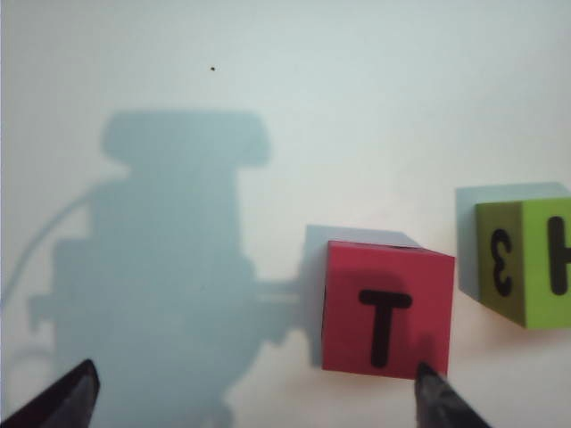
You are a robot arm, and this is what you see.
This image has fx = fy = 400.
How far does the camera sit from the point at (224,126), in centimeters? About 21.9 cm from the camera.
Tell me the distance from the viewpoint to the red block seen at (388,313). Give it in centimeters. Looks like 16.0 cm.
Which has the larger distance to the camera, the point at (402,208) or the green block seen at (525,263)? the point at (402,208)
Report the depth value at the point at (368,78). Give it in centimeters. That's 21.3 cm.
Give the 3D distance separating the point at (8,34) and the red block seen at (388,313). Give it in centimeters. Estimated: 25.2 cm.
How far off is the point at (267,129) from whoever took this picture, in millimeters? The camera is 217 mm from the point at (267,129).
